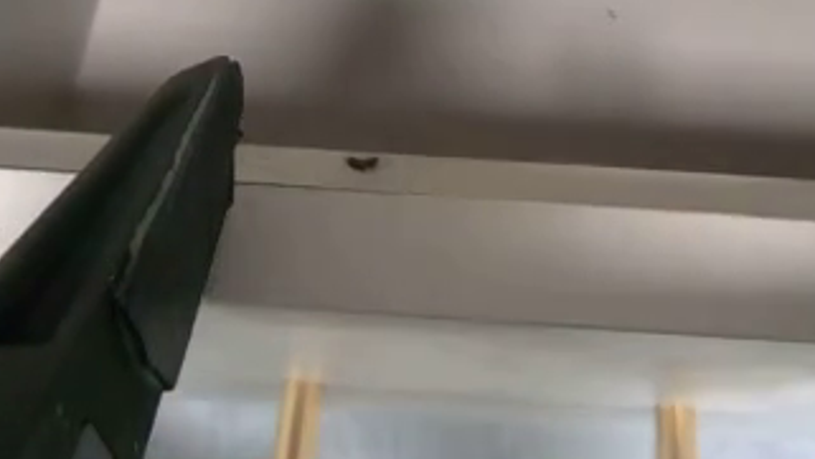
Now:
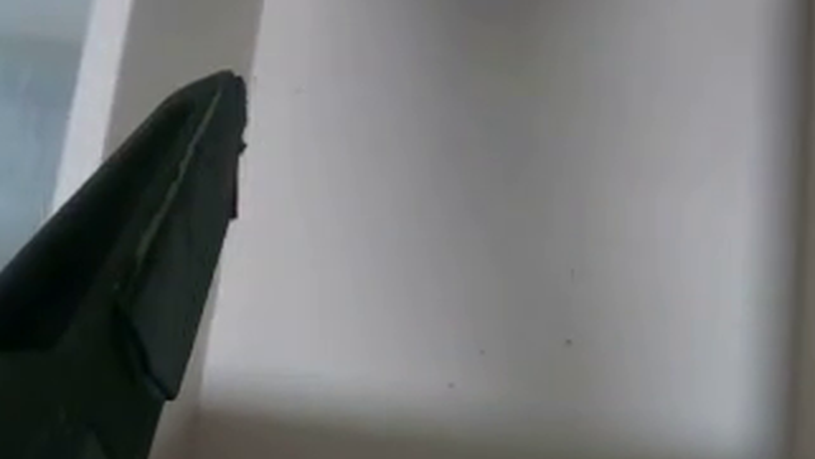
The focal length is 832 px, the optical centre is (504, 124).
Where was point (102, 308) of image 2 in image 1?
on the gripper
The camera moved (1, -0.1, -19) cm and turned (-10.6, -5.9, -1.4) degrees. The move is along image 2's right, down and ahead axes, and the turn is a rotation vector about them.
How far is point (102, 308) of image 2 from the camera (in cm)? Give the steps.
In image 1: it moves with the camera, so can't triangulate
Estimated depth ≈ 8.1 cm
